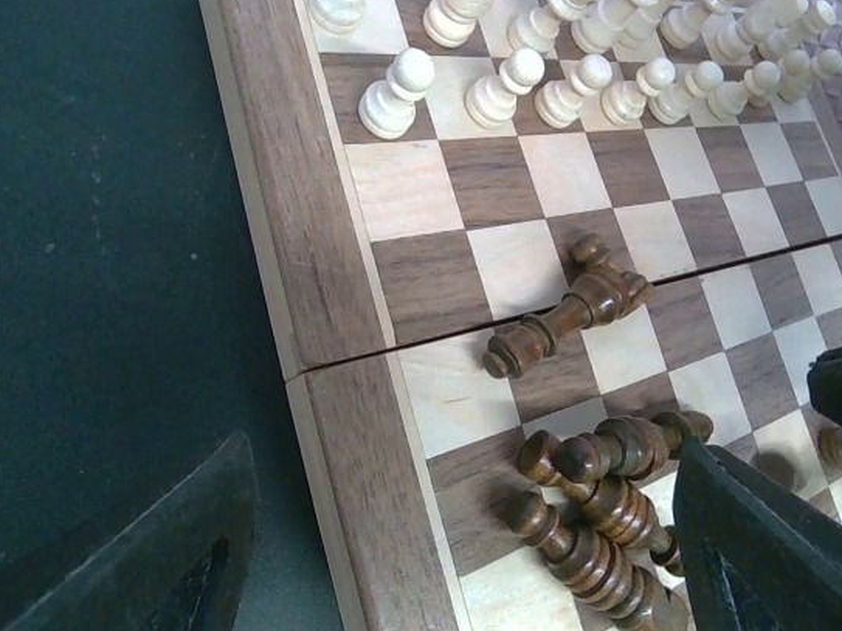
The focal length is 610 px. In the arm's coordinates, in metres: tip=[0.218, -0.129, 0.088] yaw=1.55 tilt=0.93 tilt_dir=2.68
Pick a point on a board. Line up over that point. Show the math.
Board: at (416, 486)
Where the gripper would land: (348, 482)
Error right in the image ≈ 0.018 m
Error up in the image ≈ 0.000 m
Image right, in the arm's axes = (cos(yaw), sin(yaw)) = (cos(1.55), sin(1.55)) = (0.021, 1.000)
Image up, in the arm's axes = (-sin(yaw), cos(yaw)) = (-1.000, 0.021)
Move = error right × image right + error up × image up = 0.018 × (0.021, 1.000) + 0.000 × (-1.000, 0.021) = (0.000, 0.018) m
Goal = tip + move = (0.218, -0.129) + (0.000, 0.018) = (0.218, -0.111) m
Length of the move = √(0.000² + 0.018²) = 0.018 m
Already lined up (within 0.02 m)? 0.018 < 0.02, so yes
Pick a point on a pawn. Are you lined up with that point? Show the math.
Pawn: at (388, 110)
Where the gripper would land: (348, 482)
Error right in the image ≈ 0.000 m
Error up in the image ≈ 0.097 m
Image right, in the arm's axes = (cos(yaw), sin(yaw)) = (cos(1.55), sin(1.55)) = (0.021, 1.000)
Image up, in the arm's axes = (-sin(yaw), cos(yaw)) = (-1.000, 0.021)
Move = error right × image right + error up × image up = 0.000 × (0.021, 1.000) + 0.097 × (-1.000, 0.021) = (-0.097, 0.002) m
Goal = tip + move = (0.218, -0.129) + (-0.097, 0.002) = (0.121, -0.127) m
Length of the move = √((-0.097)² + 0.002²) = 0.097 m
Lined up (within 0.02 m)? 0.097 ≥ 0.02, so no
